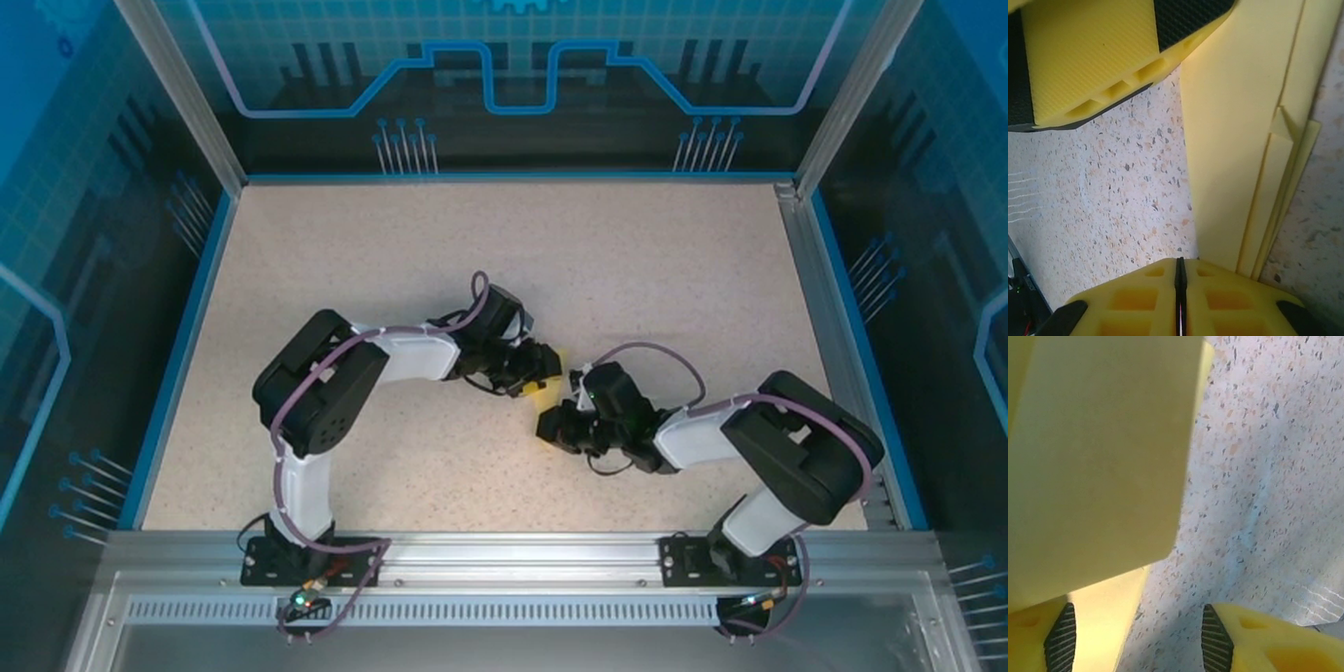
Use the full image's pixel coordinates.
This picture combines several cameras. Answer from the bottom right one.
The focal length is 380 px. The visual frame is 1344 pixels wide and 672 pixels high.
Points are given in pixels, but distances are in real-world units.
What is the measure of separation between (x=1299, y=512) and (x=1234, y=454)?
0.318 feet

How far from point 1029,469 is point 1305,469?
0.503 ft

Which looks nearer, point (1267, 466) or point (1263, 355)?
point (1263, 355)

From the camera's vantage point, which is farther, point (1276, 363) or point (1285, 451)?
point (1285, 451)

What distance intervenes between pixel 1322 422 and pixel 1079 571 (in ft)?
0.47

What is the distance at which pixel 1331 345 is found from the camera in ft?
0.52

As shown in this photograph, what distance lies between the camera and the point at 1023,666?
6.0cm

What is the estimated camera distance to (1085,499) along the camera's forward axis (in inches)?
3.27

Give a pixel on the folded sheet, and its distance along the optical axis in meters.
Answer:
(1095, 442), 0.079 meters

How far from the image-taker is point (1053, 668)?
0.251ft

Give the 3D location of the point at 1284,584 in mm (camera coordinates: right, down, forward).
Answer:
(65, 49, 245)

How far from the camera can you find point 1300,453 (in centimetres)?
18.0

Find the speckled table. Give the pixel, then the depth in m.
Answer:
[1289,442], 0.164 m

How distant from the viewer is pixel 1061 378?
6.7 cm

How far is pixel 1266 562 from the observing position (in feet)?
0.66

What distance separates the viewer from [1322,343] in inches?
5.95

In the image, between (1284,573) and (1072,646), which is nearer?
(1072,646)

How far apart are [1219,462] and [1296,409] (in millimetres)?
53

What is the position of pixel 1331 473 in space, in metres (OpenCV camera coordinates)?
(0.091, -0.018, 0.232)
